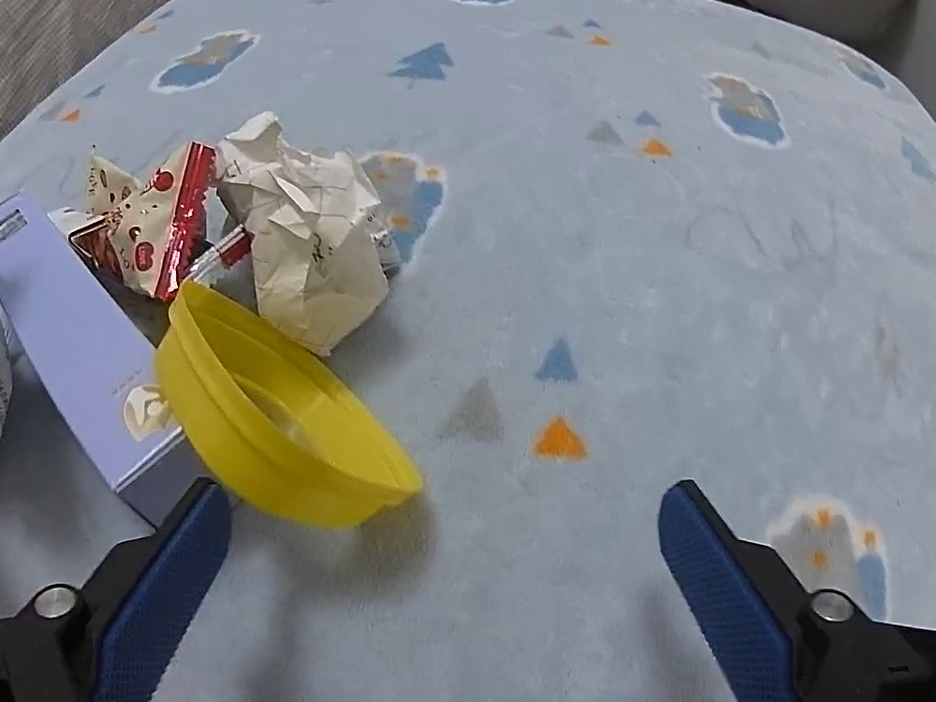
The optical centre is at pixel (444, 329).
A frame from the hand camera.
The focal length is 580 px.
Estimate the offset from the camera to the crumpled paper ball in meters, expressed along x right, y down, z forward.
[-0.038, -0.023, 0.149]
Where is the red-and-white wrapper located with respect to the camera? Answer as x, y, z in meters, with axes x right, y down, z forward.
[-0.082, -0.028, 0.144]
